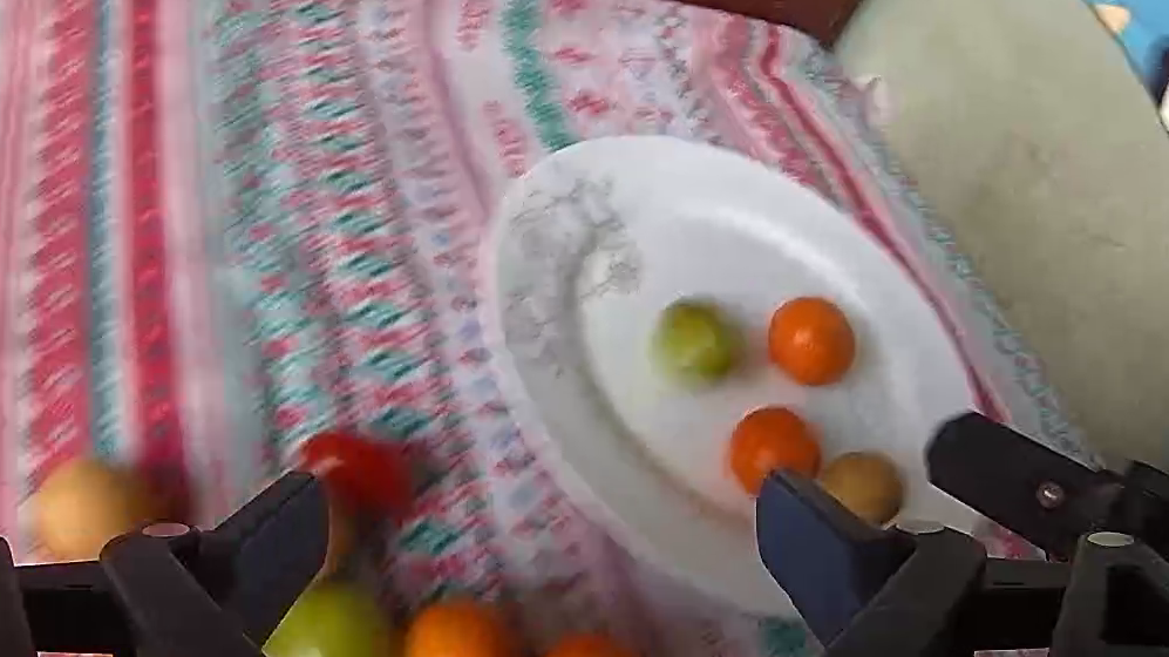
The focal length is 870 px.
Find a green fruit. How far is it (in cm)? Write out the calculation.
Position in the image: (695, 341)
Opposite edges: (652, 342), (739, 342)
Size in pixels = 739 - 652 = 87 px
True size ~ 3.0 cm
Depth = focal length * true size / size in pixels = 870 * 3.0 / 87 = 30.0 cm
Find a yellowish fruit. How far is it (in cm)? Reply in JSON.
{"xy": [89, 500], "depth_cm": 17.3}
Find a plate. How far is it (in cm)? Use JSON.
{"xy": [617, 230], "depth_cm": 32.1}
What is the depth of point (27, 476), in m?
0.189
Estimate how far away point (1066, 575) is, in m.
0.083
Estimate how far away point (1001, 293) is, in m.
0.418
